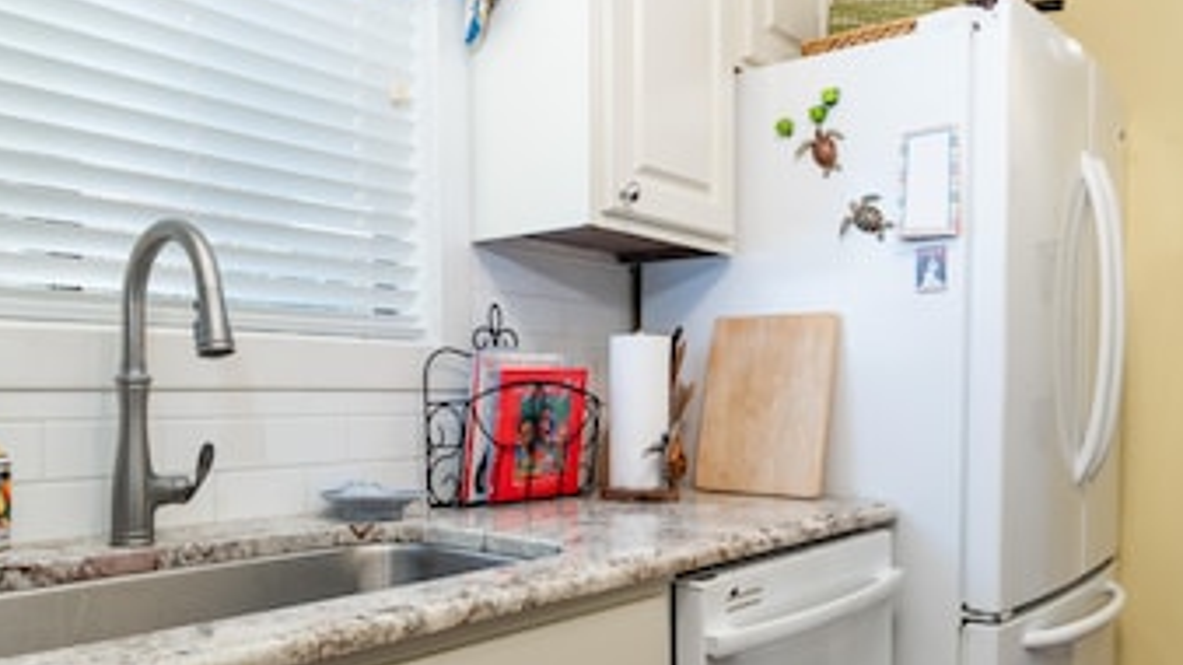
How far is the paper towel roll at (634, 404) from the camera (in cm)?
186.1
